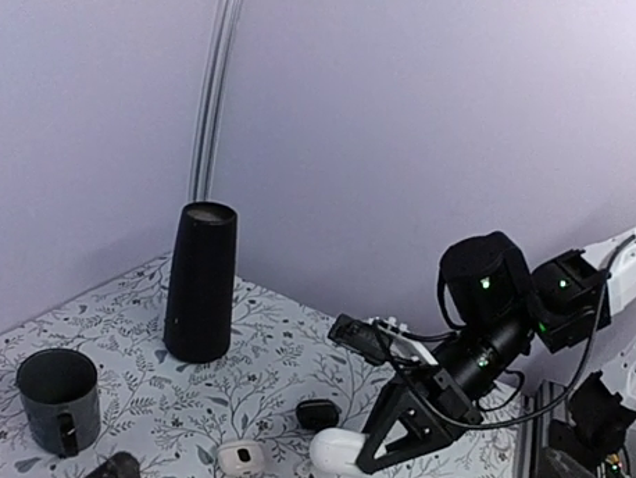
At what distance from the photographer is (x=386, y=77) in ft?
2.367

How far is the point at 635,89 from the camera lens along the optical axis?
56.2 cm

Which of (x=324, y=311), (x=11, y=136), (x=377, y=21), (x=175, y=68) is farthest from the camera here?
(x=324, y=311)

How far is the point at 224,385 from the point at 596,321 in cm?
46.2

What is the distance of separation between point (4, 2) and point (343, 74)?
523 mm

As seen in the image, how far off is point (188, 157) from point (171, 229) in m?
0.145

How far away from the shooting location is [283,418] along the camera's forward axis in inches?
22.53

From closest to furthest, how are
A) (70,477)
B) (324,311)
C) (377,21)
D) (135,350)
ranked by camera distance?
(70,477) < (135,350) < (377,21) < (324,311)

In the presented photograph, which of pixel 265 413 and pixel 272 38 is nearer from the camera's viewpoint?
pixel 265 413

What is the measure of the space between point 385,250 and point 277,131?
0.285 metres

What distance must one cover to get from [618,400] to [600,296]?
0.651ft

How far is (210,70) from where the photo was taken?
82.4 centimetres

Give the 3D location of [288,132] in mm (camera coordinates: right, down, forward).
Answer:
(-53, -187, 821)

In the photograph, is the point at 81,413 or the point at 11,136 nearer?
the point at 81,413

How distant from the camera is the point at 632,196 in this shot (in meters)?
0.605

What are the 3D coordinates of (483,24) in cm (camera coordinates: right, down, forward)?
(24.7, -32.4, 63.3)

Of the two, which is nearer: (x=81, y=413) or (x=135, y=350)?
(x=81, y=413)

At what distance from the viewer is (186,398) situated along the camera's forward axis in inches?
22.32

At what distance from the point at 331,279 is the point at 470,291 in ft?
1.650

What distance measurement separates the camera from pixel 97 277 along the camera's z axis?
741mm

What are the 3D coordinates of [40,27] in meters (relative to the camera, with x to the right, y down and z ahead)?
(-0.346, -0.262, 0.480)

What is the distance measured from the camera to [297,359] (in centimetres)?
69.5

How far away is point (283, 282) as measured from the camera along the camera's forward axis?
912 millimetres
